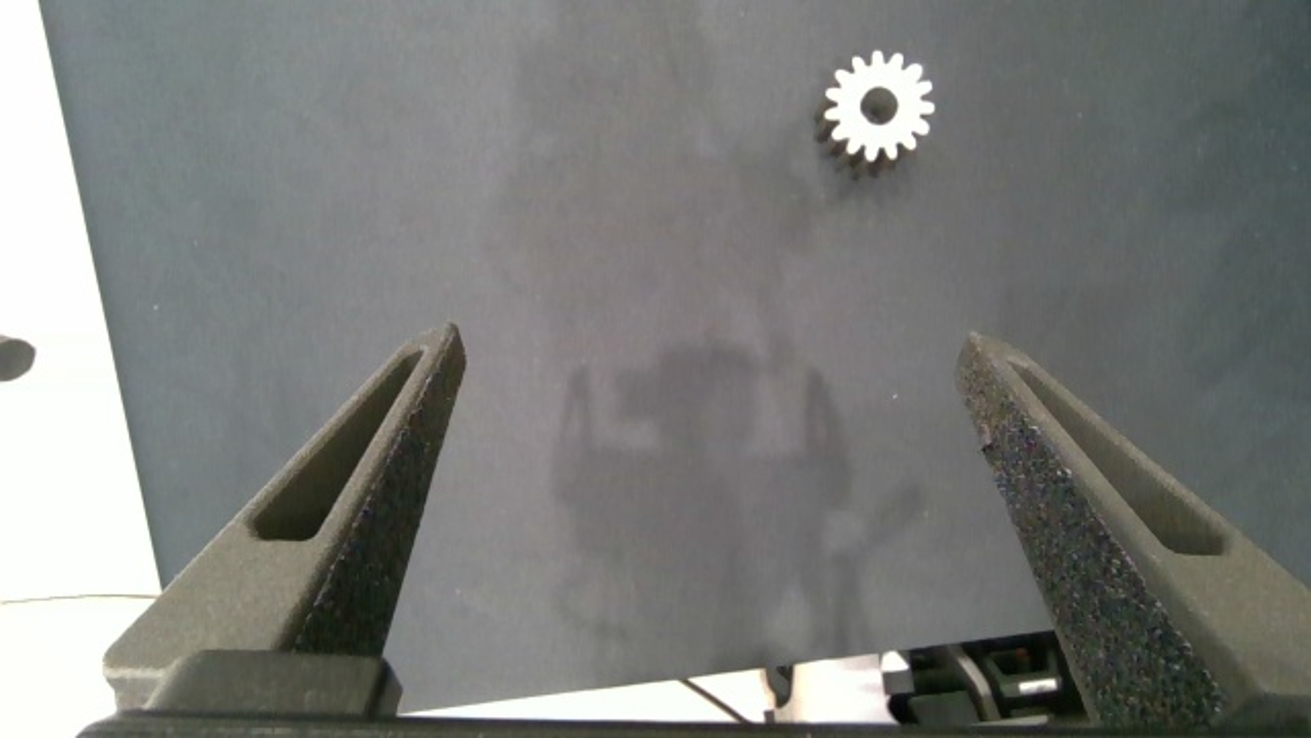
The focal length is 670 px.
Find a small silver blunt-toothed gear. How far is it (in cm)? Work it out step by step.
Pixel: (871, 121)
Endpoints: (845, 70), (905, 151)
Apparent span = √((905 − 845)² + (151 − 70)²) = 101 px
Actual span ≈ 3.9 cm
Depth = focal length × actual span / apparent span = 670 × 3.9 / 101 = 25.9 cm
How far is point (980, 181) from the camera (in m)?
0.284
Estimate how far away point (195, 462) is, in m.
0.307
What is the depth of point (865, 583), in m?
0.297
